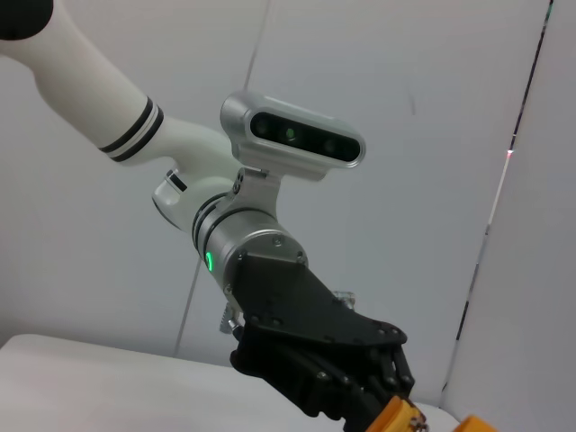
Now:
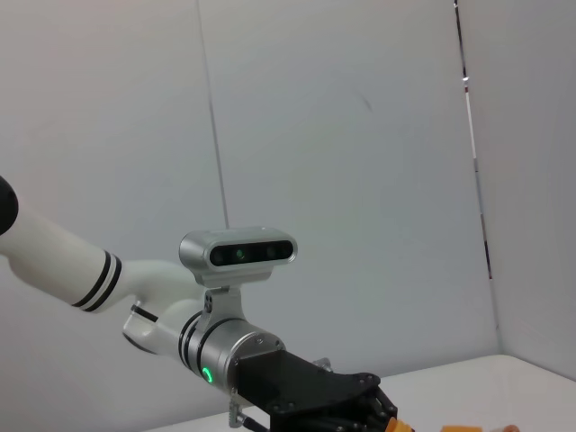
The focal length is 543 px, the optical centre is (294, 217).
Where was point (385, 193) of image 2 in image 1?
[394, 203]
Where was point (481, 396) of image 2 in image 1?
out of view
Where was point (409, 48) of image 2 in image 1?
[479, 70]
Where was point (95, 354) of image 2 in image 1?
[39, 240]
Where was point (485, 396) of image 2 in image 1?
out of view
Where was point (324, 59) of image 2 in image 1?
[391, 44]
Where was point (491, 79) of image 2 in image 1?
[545, 135]
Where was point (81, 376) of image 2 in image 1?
[15, 256]
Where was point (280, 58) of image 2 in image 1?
[348, 24]
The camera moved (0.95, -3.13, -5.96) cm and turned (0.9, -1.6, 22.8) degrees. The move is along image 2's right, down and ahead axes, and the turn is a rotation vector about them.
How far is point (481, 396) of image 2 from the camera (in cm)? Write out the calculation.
Same point in image 1: out of view, so can't triangulate
Estimated depth ~ 78.5 cm
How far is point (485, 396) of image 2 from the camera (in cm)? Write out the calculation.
Same point in image 1: out of view, so can't triangulate
Estimated depth ~ 78.3 cm
